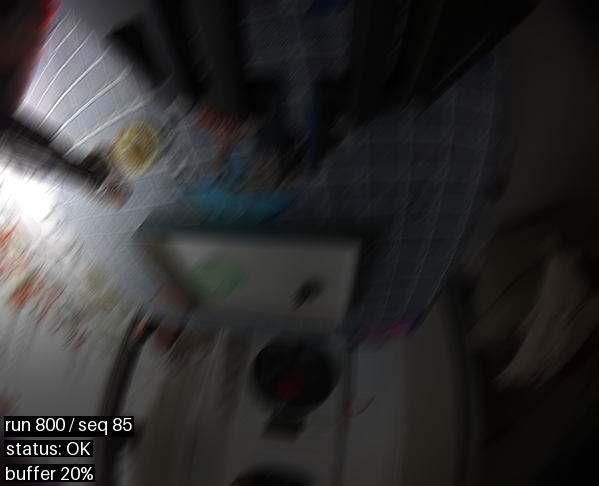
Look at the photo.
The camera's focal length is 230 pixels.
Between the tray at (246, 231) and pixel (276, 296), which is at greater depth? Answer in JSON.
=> {"answer": "pixel (276, 296)"}
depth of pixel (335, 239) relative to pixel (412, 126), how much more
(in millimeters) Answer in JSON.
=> {"answer_mm": 58}
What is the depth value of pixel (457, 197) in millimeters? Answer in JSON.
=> {"answer_mm": 208}
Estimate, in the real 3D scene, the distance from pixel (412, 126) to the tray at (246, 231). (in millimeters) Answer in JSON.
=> {"answer_mm": 195}
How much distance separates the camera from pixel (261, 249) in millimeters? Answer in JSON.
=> {"answer_mm": 289}
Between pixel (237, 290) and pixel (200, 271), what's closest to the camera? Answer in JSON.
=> {"answer": "pixel (200, 271)"}
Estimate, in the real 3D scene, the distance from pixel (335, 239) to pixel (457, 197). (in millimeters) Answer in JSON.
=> {"answer_mm": 147}
